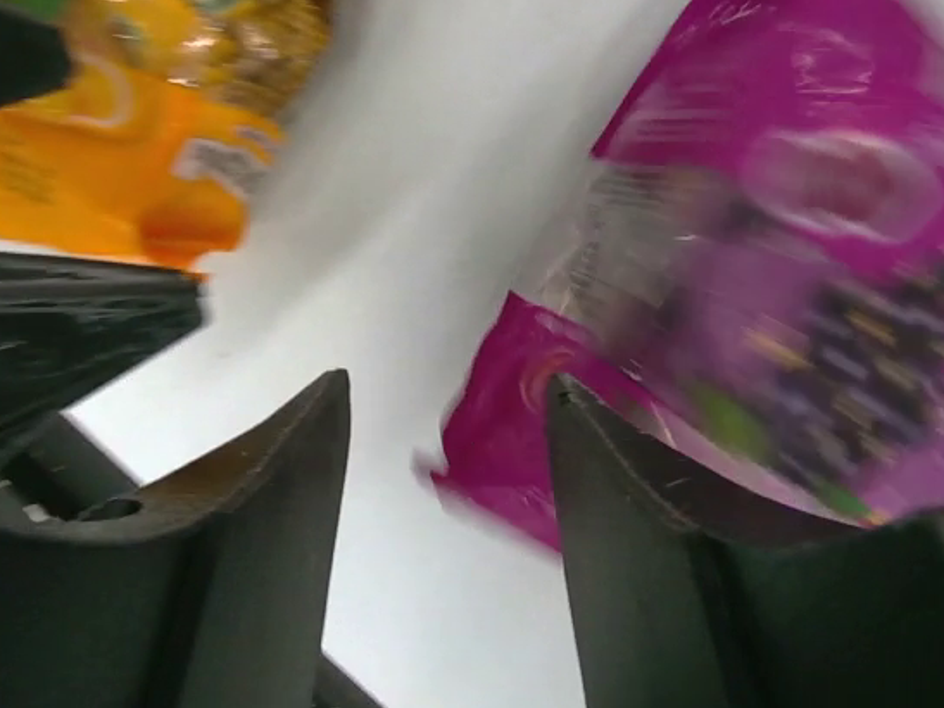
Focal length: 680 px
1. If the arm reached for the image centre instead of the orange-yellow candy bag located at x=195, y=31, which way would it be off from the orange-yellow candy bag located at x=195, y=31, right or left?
Right.
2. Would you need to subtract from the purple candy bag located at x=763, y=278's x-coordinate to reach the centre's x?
Yes.
